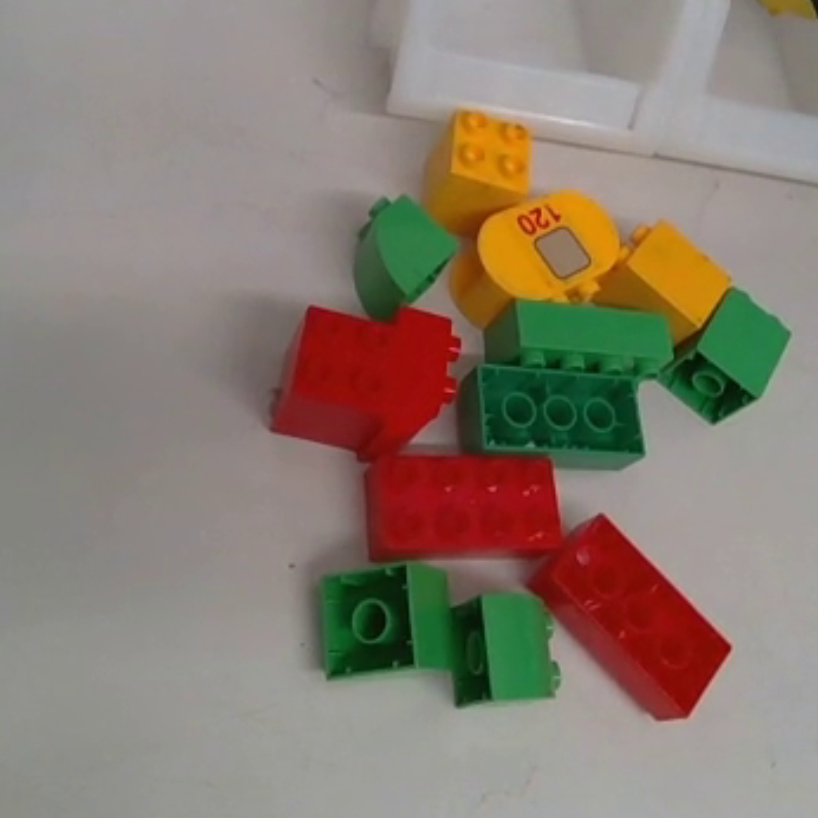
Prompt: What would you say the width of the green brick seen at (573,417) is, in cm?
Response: 3.0 cm

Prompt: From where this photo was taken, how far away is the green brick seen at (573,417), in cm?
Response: 33.4 cm

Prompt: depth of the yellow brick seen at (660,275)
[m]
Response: 0.364 m

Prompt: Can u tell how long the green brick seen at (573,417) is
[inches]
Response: 2.6 in

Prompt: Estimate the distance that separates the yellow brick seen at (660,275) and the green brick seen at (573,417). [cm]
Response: 7.2 cm

